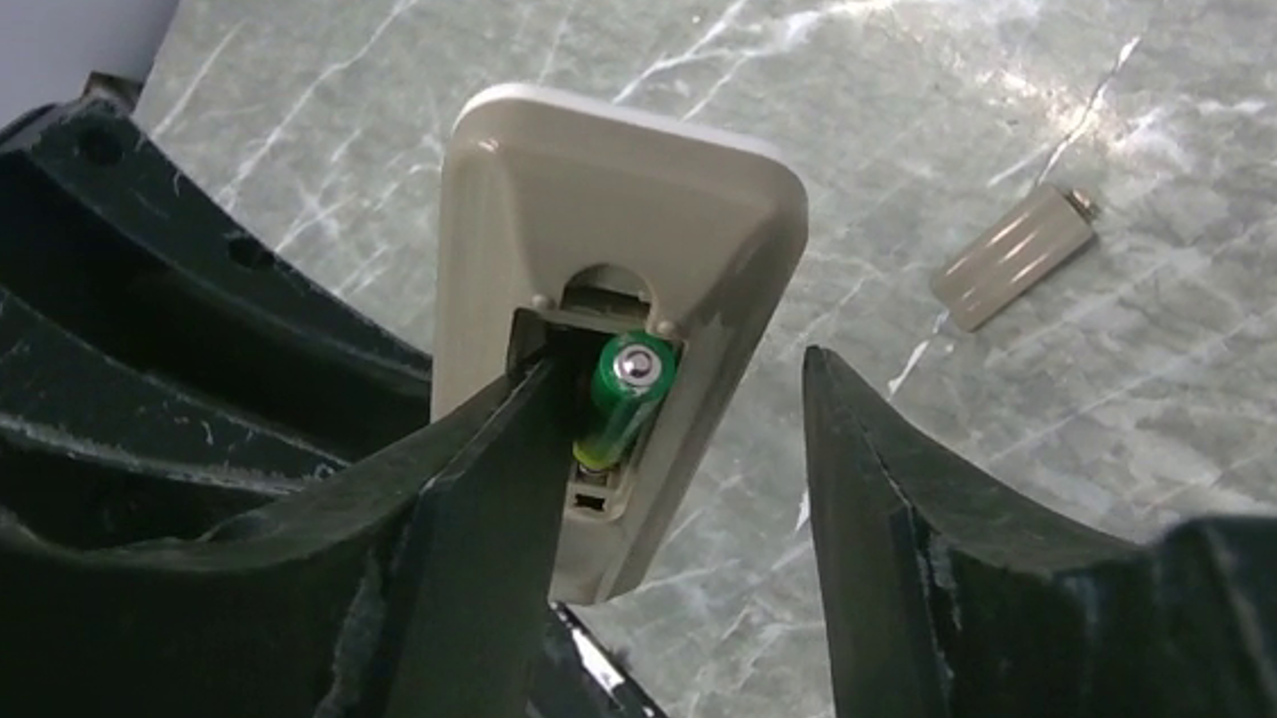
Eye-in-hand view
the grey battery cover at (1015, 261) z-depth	30.5 centimeters
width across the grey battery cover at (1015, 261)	2.5 centimeters
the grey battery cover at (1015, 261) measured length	6.0 centimeters
